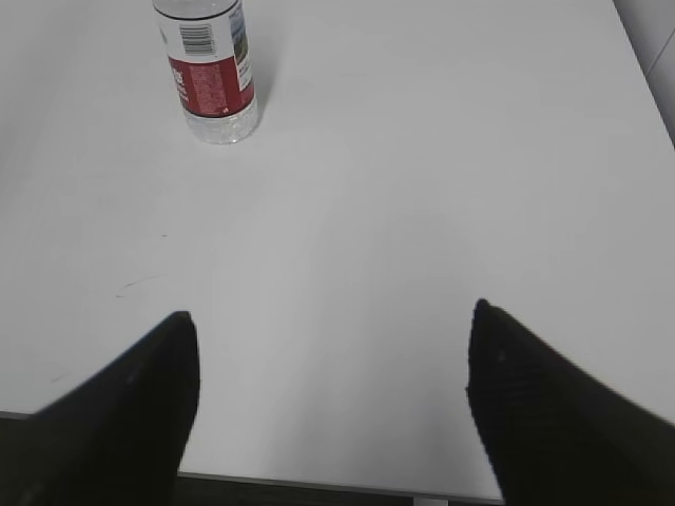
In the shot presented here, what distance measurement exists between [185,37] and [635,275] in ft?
1.218

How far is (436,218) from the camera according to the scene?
0.415 metres

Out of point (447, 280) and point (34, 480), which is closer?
point (34, 480)

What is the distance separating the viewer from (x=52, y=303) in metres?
0.362

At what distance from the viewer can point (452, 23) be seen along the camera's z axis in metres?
0.579

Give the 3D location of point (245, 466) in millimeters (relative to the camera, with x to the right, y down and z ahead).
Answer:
(-55, 136, 304)

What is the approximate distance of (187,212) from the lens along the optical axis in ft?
1.353

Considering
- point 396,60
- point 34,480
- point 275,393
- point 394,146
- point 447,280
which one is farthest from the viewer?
point 396,60

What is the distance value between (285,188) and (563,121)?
26.9 centimetres

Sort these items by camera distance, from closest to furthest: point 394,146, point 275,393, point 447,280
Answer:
point 275,393 → point 447,280 → point 394,146

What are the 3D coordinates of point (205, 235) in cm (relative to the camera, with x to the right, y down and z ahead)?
(-10.4, 0.1, 39.9)

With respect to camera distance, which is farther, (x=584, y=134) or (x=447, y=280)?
(x=584, y=134)

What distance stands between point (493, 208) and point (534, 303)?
0.088 m

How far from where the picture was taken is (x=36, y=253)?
15.17 inches

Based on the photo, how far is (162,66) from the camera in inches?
20.40

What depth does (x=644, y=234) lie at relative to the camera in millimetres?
411

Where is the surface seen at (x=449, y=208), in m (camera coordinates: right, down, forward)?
(0.090, -0.021, 0.422)

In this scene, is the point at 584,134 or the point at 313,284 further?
the point at 584,134

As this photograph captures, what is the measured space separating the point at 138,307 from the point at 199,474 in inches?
4.80

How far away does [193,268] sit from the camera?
0.382 meters

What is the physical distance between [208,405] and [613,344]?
27.2cm

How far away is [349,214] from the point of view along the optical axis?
1.364 ft
